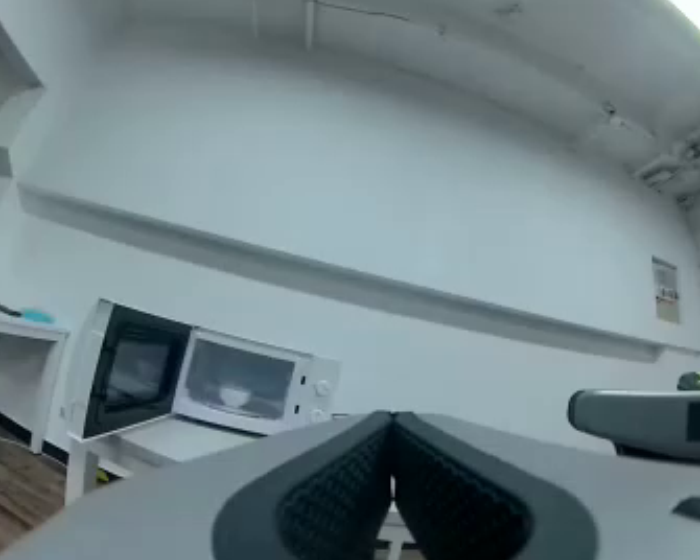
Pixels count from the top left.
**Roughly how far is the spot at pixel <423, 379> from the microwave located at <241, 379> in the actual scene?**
The segment joining the spot at pixel <423, 379> and the microwave located at <241, 379> has a length of 113.1cm.

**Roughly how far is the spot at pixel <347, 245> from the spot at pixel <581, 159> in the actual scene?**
The segment joining the spot at pixel <347, 245> and the spot at pixel <581, 159> has a length of 217.7cm.

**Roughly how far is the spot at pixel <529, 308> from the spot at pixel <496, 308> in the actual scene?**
The segment joining the spot at pixel <529, 308> and the spot at pixel <496, 308> has a length of 22.7cm.

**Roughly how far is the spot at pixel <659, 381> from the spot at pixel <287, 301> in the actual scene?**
The segment joining the spot at pixel <659, 381> and the spot at pixel <287, 301> has a length of 300.4cm.

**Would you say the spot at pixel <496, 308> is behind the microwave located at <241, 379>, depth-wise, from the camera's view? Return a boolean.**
True

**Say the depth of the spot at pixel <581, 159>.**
From the lens, the spot at pixel <581, 159> is about 214.7cm away.

